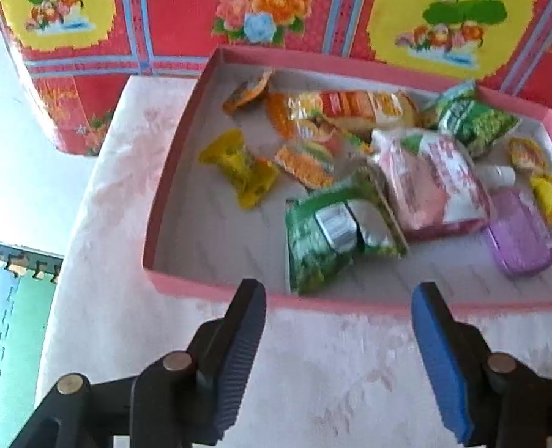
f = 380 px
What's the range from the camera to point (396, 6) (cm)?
20.2cm
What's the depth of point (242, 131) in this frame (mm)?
241mm
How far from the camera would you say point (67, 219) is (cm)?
51.6cm
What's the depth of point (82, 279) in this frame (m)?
0.186m
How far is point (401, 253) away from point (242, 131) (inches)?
5.1in
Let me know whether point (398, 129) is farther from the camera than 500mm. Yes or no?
no
